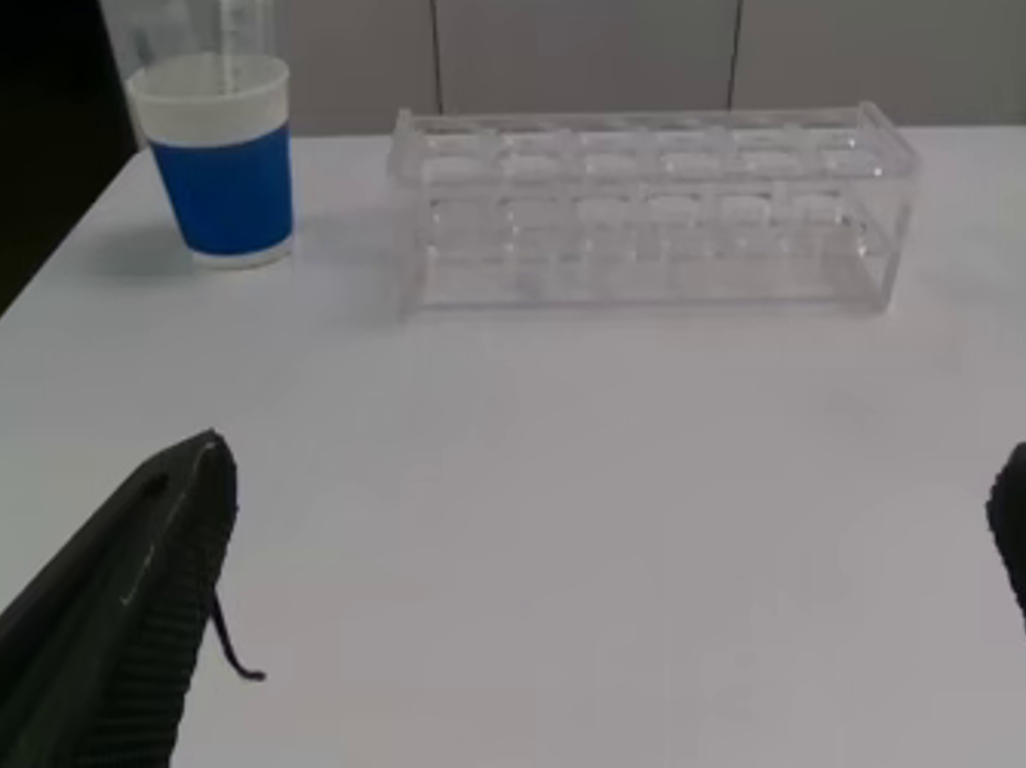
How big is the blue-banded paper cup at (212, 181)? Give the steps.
Physical span ≈ 10.3 cm
Opposite edges: (207, 53), (216, 265)
Span in pixels = √((216 − 207)² + (265 − 53)²) = 212 px
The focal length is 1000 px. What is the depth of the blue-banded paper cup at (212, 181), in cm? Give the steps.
Depth = focal length × physical span / span in pixels = 1000 × 10.3 / 212 = 48.6 cm
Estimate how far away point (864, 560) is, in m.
0.350
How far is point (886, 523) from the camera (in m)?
0.365
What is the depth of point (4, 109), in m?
2.883
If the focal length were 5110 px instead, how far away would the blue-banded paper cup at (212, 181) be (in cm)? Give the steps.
Depth = focal length × physical span / span in pixels = 5110 × 10.3 / 212 = 248.3 cm
